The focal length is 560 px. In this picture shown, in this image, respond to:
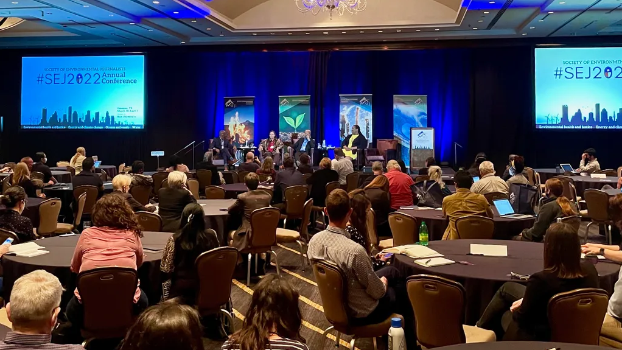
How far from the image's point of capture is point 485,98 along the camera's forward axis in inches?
653

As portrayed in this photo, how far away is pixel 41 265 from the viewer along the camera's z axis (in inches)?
161

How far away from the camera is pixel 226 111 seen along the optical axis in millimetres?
17726

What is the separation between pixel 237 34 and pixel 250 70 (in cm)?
238

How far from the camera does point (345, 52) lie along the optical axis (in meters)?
17.3

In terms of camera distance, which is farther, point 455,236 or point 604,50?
point 604,50

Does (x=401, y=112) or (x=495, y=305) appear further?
(x=401, y=112)

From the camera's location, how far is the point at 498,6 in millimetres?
11993

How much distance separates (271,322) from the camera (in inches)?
83.7

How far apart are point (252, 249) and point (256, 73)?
12.5 m

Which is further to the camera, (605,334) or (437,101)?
(437,101)

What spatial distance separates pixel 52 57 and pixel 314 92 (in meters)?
8.14

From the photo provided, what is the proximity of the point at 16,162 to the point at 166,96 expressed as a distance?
5.12m

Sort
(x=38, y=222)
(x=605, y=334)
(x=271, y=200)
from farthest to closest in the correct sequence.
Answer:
(x=271, y=200)
(x=38, y=222)
(x=605, y=334)

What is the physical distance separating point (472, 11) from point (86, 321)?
11.2 m

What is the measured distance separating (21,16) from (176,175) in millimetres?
10027

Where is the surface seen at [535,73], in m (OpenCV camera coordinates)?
(6.18, -2.80, 15.37)

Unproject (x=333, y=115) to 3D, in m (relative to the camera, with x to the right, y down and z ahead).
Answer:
(0.70, -1.85, 17.66)

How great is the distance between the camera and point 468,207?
5877 millimetres

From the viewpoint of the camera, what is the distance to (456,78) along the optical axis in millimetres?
16939

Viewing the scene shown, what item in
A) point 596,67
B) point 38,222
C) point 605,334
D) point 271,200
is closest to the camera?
point 605,334

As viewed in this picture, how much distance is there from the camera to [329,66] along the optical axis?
17533 mm

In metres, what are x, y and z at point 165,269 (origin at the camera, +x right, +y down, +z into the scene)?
(-1.06, 0.69, 4.16)
